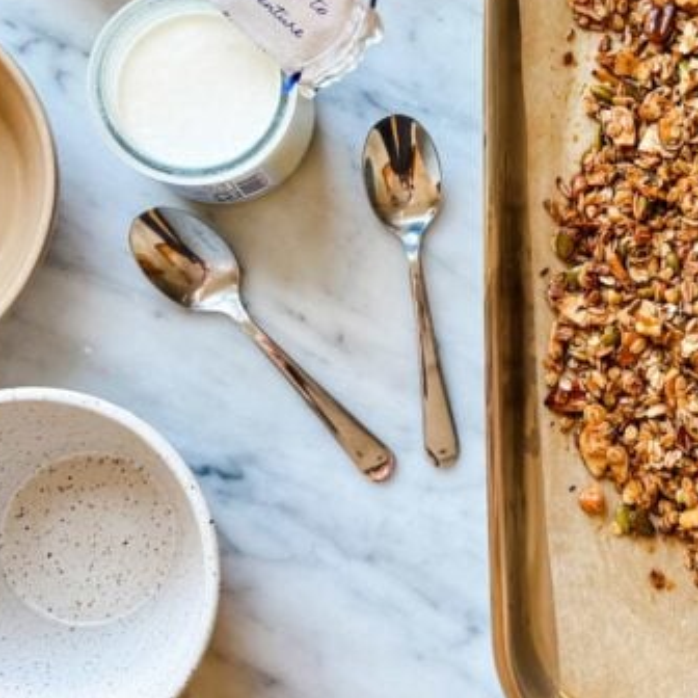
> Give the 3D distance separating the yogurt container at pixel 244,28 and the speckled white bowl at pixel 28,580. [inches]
The segment joining the yogurt container at pixel 244,28 and the speckled white bowl at pixel 28,580 has a length of 8.9 inches.
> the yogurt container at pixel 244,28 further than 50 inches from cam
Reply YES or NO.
NO
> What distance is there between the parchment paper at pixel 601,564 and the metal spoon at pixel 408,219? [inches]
The Euclidean distance from the parchment paper at pixel 601,564 to the metal spoon at pixel 408,219 measures 5.9 inches.
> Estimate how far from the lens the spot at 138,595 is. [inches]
From the viewpoint of this photo, the spot at 138,595 is 32.7 inches away.
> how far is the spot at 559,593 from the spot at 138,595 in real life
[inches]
The real-world distance between the spot at 138,595 and the spot at 559,593 is approximately 6.2 inches.
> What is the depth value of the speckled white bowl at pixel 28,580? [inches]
The estimated depth of the speckled white bowl at pixel 28,580 from the camera is 32.9 inches.
